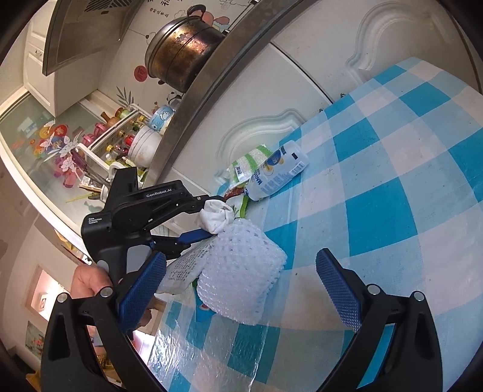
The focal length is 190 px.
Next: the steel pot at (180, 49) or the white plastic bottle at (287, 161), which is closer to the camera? The white plastic bottle
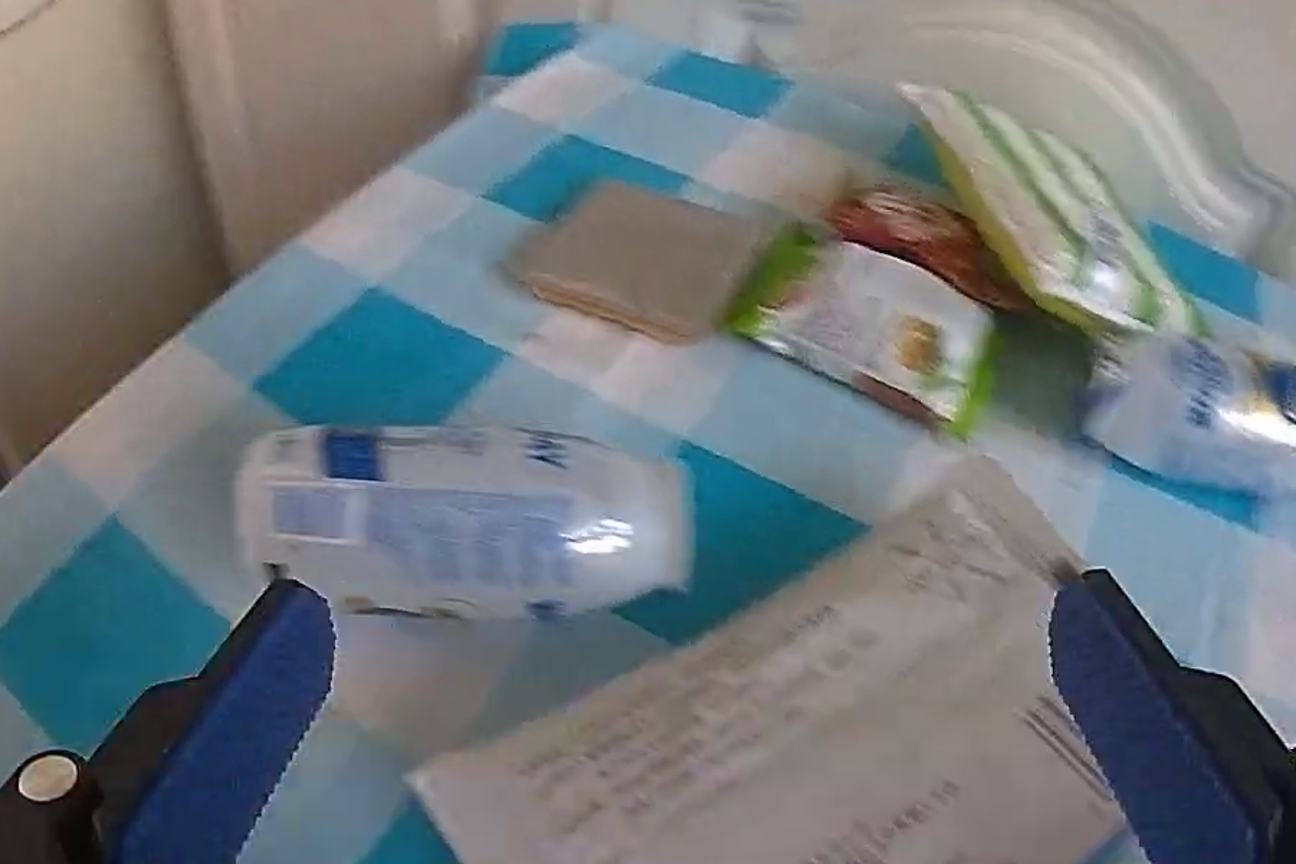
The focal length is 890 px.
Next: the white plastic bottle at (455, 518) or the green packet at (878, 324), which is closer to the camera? The white plastic bottle
